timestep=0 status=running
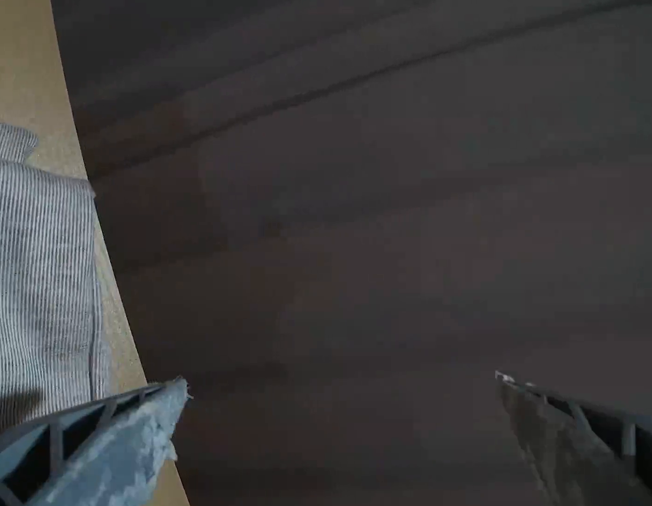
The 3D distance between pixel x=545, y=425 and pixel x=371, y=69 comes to 650 millimetres.
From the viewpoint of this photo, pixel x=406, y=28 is 633 millimetres away.
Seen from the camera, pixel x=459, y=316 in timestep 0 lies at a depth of 679 millimetres.
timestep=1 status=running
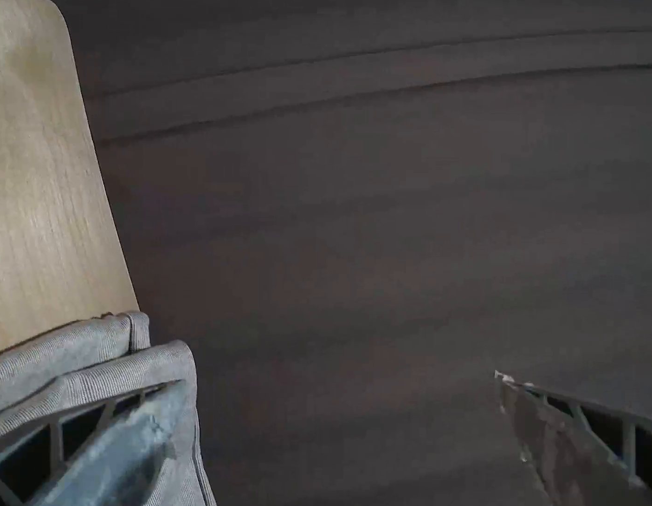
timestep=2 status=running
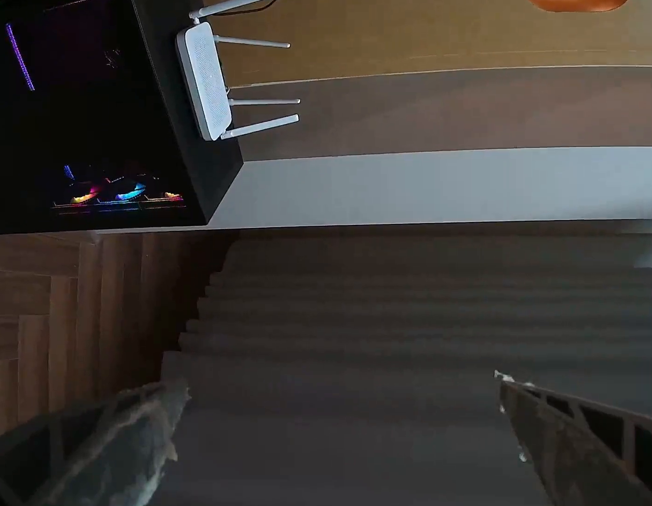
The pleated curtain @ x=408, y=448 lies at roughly 1316 millimetres from the camera.
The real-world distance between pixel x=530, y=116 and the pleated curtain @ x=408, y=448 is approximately 1010 millimetres.
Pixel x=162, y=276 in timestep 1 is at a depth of 820 millimetres.
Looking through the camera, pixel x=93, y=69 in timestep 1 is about 710 millimetres away.
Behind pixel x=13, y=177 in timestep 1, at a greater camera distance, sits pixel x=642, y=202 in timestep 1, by 676 millimetres.
